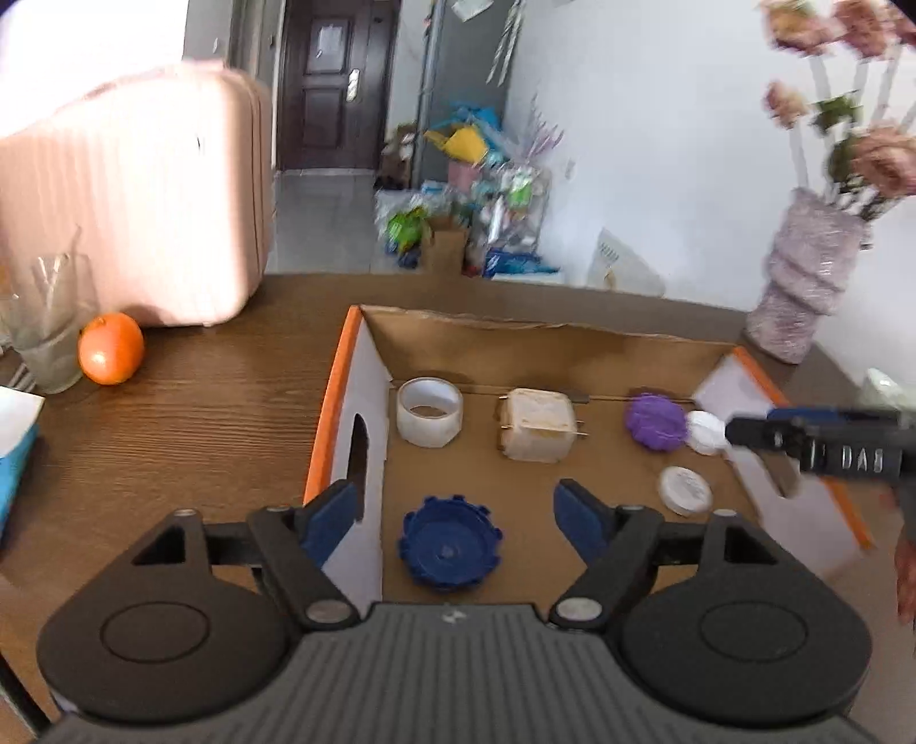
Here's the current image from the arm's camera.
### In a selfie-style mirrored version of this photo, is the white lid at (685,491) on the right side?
No

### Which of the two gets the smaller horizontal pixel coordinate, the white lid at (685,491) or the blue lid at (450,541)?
The blue lid

